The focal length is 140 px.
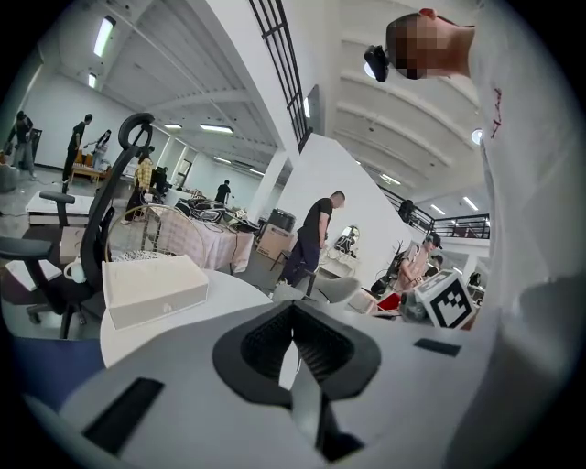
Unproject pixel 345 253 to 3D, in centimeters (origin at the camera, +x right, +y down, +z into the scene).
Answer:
(130.5, 47.8, 323.9)

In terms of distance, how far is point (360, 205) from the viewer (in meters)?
3.466

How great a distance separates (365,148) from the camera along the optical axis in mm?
5656

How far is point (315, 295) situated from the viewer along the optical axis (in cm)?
117.2

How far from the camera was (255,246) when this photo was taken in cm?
322.9

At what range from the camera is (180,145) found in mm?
3693

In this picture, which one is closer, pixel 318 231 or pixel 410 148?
pixel 318 231

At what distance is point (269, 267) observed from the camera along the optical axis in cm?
247.0

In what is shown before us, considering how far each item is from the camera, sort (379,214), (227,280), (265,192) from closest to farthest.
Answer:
(227,280) < (265,192) < (379,214)

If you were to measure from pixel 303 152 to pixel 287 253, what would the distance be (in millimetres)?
3053

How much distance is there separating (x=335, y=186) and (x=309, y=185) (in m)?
0.699

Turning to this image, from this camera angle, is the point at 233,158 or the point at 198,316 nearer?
the point at 198,316

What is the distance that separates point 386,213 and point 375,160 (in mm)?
4582

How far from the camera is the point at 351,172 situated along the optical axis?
11.378ft

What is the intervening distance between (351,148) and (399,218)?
4849mm

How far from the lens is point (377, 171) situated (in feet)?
21.426

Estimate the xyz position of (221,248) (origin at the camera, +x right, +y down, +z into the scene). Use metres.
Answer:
(-0.537, 0.113, 0.975)

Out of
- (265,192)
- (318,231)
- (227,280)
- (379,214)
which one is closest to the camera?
(227,280)

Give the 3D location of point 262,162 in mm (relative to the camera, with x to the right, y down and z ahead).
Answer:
(-1070, -2551, 4572)

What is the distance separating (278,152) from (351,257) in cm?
302.3

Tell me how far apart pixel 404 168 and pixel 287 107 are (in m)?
6.533

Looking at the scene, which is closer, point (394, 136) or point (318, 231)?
point (318, 231)

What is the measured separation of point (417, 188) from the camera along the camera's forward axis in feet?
19.437
